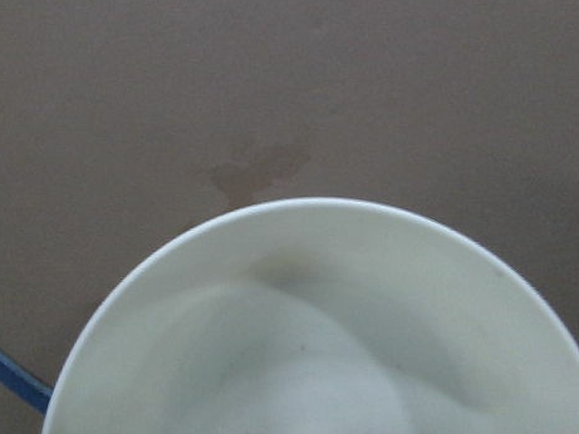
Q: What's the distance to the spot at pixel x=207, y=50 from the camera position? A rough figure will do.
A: 19 centimetres.
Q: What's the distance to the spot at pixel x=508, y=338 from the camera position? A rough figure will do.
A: 15 centimetres.
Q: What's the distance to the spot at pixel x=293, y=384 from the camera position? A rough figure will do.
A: 18 centimetres.
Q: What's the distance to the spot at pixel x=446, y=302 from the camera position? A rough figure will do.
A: 16 centimetres.
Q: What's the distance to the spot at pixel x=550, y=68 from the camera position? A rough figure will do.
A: 19 centimetres.
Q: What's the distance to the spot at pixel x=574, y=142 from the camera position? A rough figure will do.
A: 19 centimetres.
